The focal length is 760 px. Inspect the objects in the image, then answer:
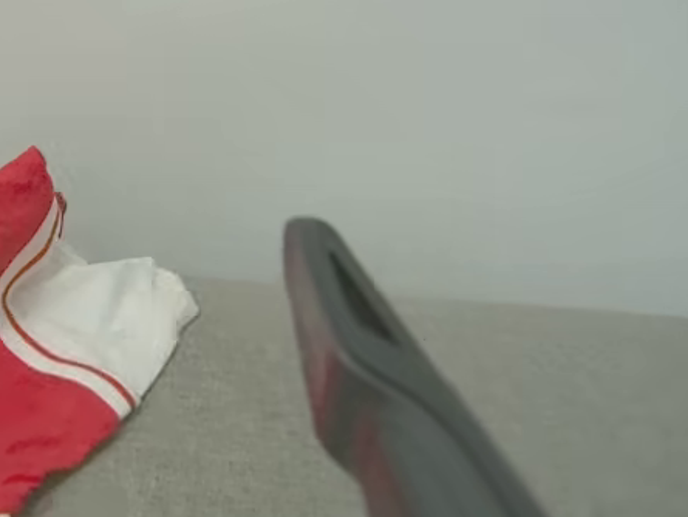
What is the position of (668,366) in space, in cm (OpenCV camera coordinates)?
(15.1, 5.0, 42.2)

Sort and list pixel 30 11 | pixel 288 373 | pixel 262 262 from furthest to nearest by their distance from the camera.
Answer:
pixel 262 262 → pixel 30 11 → pixel 288 373

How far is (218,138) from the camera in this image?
1.854 ft

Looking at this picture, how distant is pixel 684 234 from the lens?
632 millimetres

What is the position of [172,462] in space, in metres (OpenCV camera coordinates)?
(-0.065, 0.078, 0.290)

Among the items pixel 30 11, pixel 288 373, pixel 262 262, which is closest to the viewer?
pixel 288 373

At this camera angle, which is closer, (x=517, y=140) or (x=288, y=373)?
(x=288, y=373)

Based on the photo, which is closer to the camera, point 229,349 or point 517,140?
point 229,349

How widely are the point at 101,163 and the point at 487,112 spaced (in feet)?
0.936

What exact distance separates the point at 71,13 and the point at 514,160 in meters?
0.338

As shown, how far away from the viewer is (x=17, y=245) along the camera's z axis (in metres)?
0.331

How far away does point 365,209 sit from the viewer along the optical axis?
1.976 ft

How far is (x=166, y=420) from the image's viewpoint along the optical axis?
310 millimetres

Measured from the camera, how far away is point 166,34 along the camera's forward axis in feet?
1.727

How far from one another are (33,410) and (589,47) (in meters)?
0.445

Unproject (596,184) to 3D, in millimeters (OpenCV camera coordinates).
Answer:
(174, -55, 609)

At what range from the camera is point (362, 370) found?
0.278ft

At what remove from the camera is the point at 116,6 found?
1.684 feet

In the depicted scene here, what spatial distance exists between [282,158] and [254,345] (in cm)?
23.5

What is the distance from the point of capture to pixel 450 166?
59.3cm

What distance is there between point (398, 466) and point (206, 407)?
0.256m
